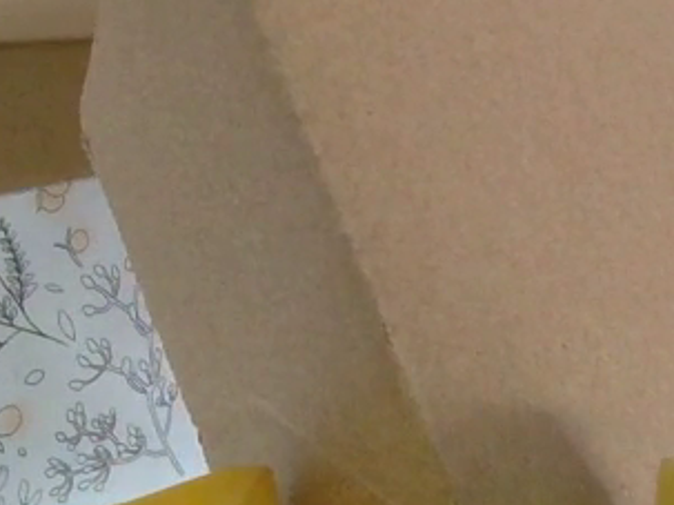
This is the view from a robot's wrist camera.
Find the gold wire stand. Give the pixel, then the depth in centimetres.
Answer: Not in the image.
